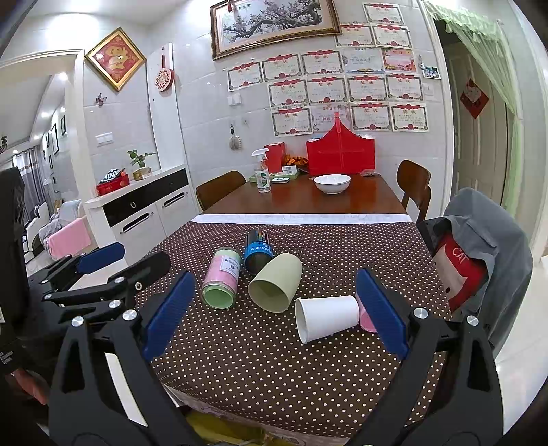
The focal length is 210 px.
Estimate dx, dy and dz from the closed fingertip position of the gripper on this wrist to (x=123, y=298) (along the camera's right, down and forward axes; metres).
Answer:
(-0.081, 0.009, -0.047)

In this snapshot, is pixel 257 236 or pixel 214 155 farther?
pixel 214 155

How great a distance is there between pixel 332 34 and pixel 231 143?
1.100 meters

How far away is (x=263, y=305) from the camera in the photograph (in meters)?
0.358

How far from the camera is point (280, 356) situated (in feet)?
0.853

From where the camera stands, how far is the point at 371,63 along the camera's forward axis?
101.0 centimetres

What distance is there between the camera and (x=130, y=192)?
1.164 m

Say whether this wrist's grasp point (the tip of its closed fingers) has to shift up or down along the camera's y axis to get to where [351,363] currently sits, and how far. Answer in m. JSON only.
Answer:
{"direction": "down", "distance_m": 0.175}

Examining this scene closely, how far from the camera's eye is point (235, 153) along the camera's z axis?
154.6 cm

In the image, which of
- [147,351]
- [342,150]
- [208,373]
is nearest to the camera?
[147,351]

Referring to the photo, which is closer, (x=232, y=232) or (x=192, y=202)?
(x=232, y=232)

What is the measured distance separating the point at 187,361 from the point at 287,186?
0.931 metres

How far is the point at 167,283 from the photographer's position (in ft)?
1.487

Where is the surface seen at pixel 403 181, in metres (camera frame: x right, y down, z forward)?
(0.730, -0.174, 1.042)

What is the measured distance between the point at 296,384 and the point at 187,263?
42.3cm

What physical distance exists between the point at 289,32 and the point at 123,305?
1.601 metres

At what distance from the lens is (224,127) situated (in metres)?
1.485

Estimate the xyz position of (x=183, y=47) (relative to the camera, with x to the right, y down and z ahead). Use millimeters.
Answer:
(-789, -1409, 1268)

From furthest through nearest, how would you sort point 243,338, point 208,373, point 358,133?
point 358,133 → point 243,338 → point 208,373

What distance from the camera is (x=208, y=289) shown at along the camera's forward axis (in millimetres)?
349

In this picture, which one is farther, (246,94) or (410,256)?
(246,94)

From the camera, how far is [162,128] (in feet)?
5.311

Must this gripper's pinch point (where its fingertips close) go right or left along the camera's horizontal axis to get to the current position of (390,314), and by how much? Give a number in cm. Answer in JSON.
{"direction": "right", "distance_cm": 4.8}

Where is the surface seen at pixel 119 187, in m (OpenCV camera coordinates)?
(-1.050, -0.167, 1.132)

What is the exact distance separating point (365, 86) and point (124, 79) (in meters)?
1.918

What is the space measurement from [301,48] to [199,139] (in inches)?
41.71

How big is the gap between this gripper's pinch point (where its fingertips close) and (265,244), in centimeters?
33.9
